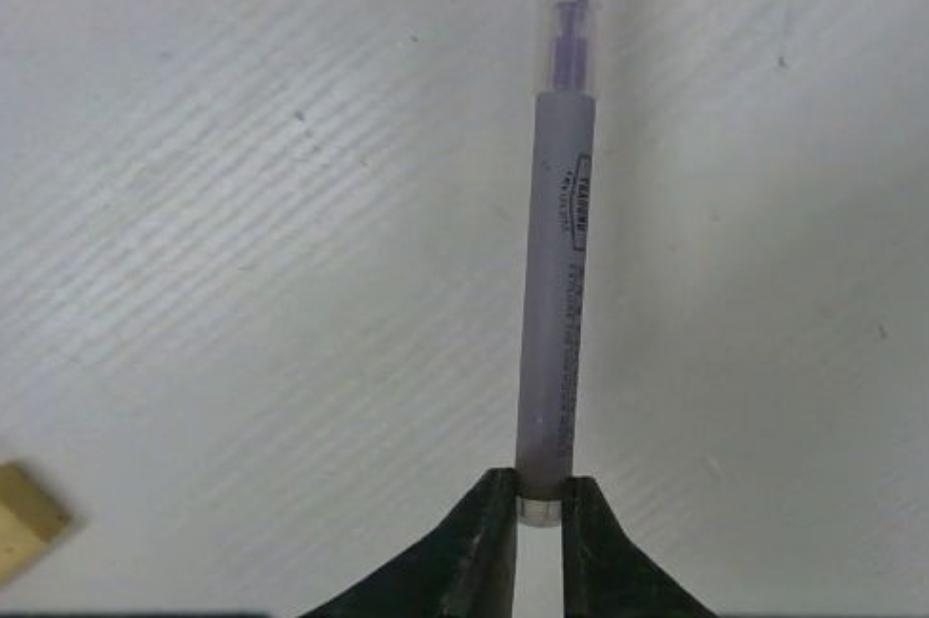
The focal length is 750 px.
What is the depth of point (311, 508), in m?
0.188
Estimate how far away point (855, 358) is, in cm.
18.4
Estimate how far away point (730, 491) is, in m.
0.193
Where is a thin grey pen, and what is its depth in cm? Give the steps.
Position in the image: (556, 259)
Opposite edges: (528, 233), (586, 237)
Size in pixels = √((586 − 528)² + (237 − 233)²) = 58 px
Actual size ≈ 1.1 cm
Distance = focal length × actual size / size in pixels = 750 × 1.1 / 58 = 14.2 cm
